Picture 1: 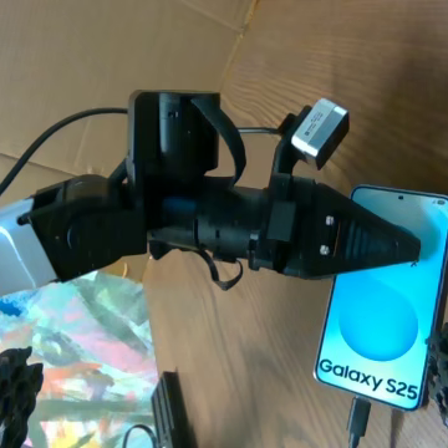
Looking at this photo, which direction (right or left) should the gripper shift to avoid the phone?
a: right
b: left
b: left
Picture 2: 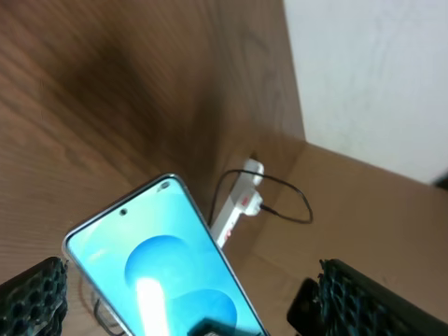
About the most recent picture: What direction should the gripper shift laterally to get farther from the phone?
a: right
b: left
a: right
